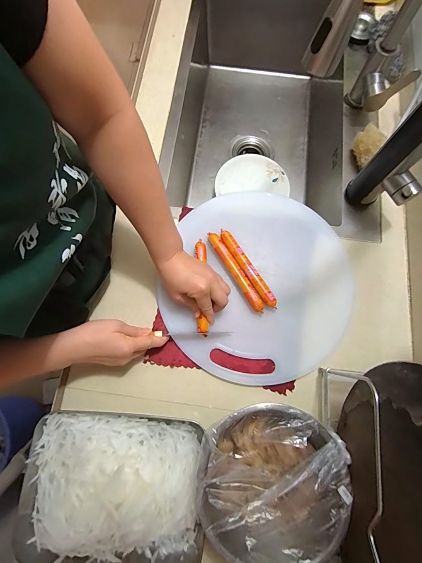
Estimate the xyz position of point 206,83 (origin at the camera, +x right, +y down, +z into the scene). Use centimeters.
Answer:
(-1.4, -61.5, 86.3)

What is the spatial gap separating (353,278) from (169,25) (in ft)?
2.371

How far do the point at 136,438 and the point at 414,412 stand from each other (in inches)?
13.90

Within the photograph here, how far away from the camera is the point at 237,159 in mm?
761

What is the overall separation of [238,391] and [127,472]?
196 millimetres

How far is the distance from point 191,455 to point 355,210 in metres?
0.526

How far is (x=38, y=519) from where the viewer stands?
0.387m

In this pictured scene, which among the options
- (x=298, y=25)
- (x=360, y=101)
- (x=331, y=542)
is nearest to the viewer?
(x=331, y=542)

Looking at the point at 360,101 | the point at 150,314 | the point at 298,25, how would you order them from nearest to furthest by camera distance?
the point at 150,314, the point at 360,101, the point at 298,25

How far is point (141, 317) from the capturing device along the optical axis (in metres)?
0.486

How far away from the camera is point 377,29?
2.083ft

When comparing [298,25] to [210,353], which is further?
[298,25]

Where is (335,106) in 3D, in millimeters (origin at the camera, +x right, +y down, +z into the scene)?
(369, -521, 824)

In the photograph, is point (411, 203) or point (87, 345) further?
point (411, 203)

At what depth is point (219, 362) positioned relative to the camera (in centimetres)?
46.6

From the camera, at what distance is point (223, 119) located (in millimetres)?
844

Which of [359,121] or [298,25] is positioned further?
[298,25]

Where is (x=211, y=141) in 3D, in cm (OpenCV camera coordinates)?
(0.1, -41.1, 81.5)

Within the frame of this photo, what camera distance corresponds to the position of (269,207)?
0.532 metres

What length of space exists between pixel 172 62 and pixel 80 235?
549 millimetres

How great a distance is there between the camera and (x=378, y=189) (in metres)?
0.484

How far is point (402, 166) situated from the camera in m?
0.431

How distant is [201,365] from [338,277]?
0.956 feet
